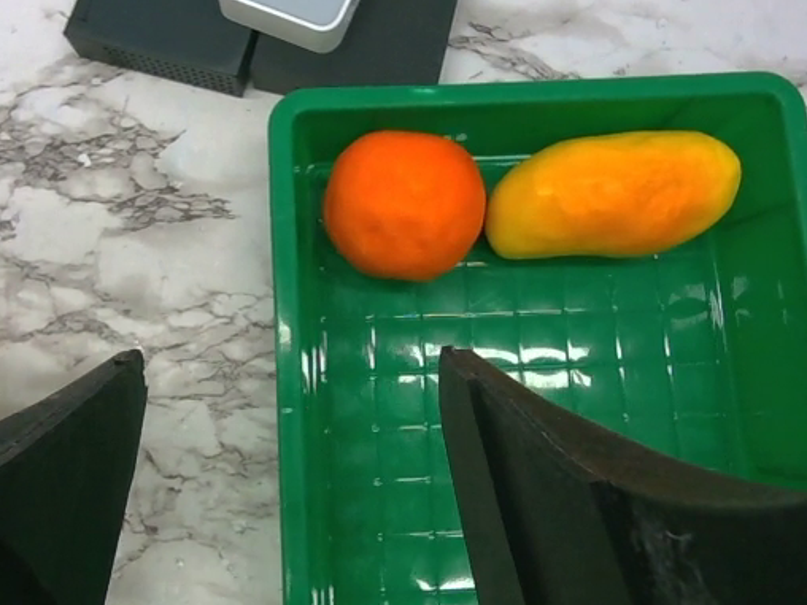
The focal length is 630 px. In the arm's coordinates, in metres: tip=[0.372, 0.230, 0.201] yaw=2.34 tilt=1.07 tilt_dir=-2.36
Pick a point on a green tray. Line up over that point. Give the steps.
Green tray: pixel (687, 346)
Going straight down, the gripper lands at: (315, 388)
Offset right in the picture ≈ 0.195 m
Offset up in the picture ≈ 0.022 m
Picture right, in the arm's axes = (cos(yaw), sin(yaw)) = (cos(2.34), sin(2.34)) = (-0.696, 0.718)
Picture up, in the arm's axes = (-sin(yaw), cos(yaw)) = (-0.718, -0.696)
Move = offset right * picture right + offset up * picture up = 0.195 * (-0.696, 0.718) + 0.022 * (-0.718, -0.696) = (-0.152, 0.125) m
New position = tip + move = (0.372, 0.230) + (-0.152, 0.125) = (0.220, 0.355) m
Length of the move = sqrt((-0.152)^2 + 0.125^2) = 0.197 m
Lined up already (within 0.02 m)? 0.197 >= 0.02, so no
